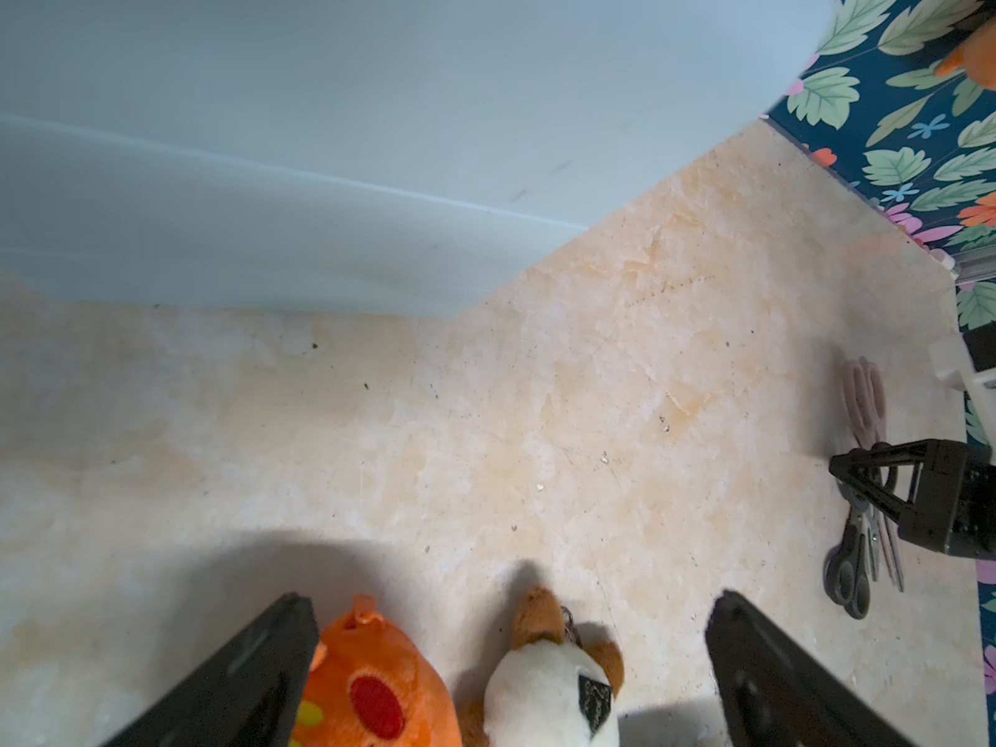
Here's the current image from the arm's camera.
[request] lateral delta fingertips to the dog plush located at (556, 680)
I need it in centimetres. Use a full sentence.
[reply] The lateral shift required before the jaws line up with the dog plush located at (556, 680) is 1.6 cm right.
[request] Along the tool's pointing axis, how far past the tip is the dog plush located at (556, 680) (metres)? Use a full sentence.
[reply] The remaining forward travel before the fingers are even with the dog plush located at (556, 680) is 0.041 m.
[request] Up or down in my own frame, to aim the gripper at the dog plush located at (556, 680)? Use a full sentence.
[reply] For pointing at the dog plush located at (556, 680), the required vertical shift in the end effector's frame is down.
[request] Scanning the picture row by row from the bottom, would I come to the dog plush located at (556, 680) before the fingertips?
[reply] Yes.
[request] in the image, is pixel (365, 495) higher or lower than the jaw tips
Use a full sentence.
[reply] Pixel (365, 495) is higher in the image.
